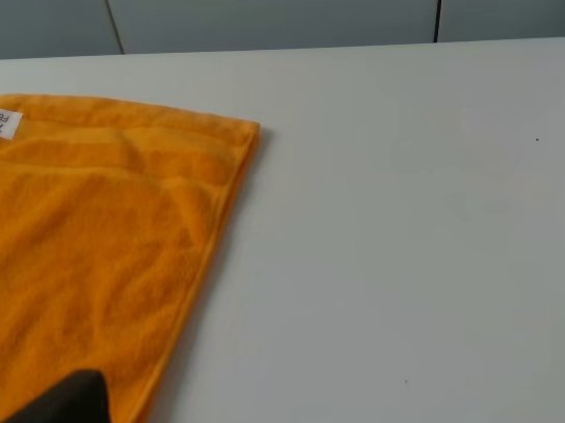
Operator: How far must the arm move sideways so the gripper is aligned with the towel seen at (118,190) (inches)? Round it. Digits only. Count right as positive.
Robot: -7
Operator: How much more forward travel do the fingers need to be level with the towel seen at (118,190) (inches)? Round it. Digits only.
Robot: 15
